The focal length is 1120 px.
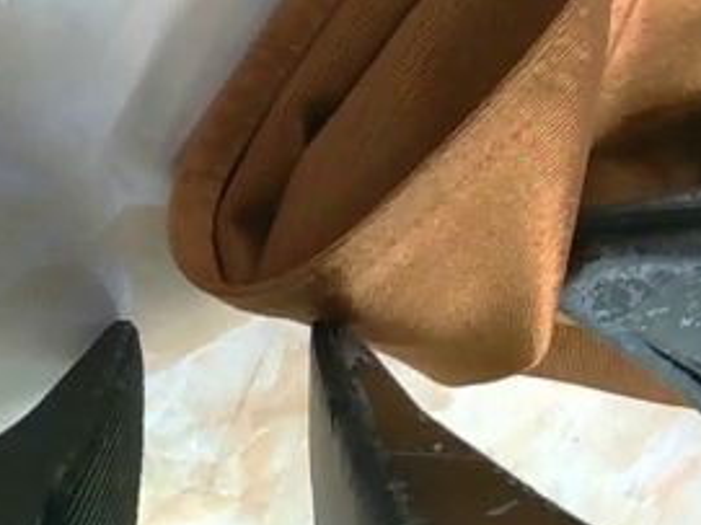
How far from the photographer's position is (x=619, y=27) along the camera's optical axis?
14.7 cm

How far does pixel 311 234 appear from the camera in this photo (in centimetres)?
13.4

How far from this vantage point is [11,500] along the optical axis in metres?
0.085

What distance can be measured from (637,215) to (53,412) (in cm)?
10.3

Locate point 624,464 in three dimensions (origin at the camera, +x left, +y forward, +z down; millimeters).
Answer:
(-71, 307, 53)

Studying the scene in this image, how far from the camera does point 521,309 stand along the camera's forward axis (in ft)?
0.485

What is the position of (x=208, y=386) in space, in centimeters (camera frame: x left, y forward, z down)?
(2.2, 16.8, 1.8)

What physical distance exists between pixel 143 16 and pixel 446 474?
0.199 feet

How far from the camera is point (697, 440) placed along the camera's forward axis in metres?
0.337

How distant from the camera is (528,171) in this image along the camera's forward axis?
0.134 m

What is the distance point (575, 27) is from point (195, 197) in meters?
0.049

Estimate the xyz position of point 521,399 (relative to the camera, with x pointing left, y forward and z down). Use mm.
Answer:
(-35, 243, 29)

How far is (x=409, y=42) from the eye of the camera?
0.443 ft

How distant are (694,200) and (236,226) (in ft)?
0.256

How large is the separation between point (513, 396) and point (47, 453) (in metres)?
0.156

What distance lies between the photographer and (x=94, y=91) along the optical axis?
12.3cm

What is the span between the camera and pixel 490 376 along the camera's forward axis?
15.5 centimetres
